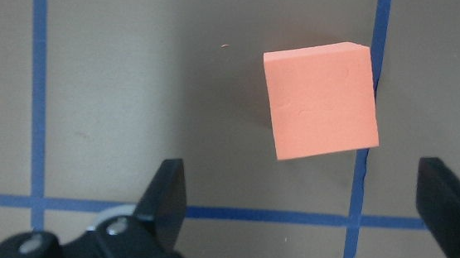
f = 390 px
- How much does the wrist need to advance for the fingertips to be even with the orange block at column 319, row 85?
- Around 0.081 meters forward.
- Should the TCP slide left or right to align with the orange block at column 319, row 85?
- For the orange block at column 319, row 85, it's right.
